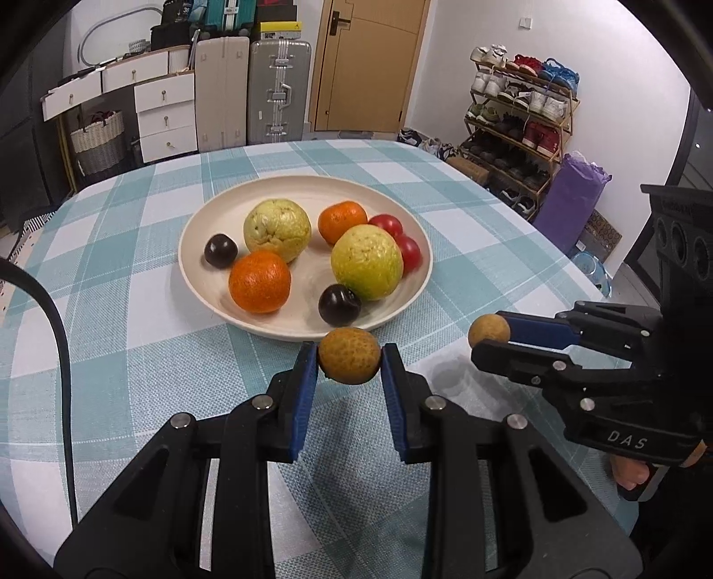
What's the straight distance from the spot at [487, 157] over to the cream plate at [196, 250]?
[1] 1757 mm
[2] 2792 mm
1
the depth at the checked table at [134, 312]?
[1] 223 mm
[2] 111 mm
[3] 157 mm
3
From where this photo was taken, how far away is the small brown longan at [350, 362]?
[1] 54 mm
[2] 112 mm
2
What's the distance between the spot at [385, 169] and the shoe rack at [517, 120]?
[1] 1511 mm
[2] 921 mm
1
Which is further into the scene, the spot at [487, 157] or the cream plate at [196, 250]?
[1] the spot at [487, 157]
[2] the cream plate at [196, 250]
1
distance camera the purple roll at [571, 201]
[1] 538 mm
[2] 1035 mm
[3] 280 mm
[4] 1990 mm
2
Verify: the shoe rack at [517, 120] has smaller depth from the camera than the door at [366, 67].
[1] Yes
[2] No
1
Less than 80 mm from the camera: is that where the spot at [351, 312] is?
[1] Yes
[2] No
2
